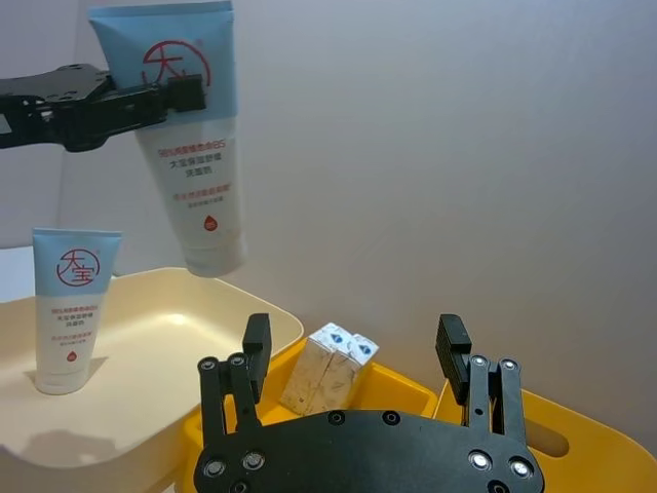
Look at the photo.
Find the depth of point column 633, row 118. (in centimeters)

37.7 centimeters

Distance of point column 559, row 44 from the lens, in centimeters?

39.4 centimeters

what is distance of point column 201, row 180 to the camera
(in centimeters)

25.1 centimeters

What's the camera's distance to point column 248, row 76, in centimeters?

55.2 centimeters

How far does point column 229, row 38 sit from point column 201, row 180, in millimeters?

83 millimeters

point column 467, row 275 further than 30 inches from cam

no

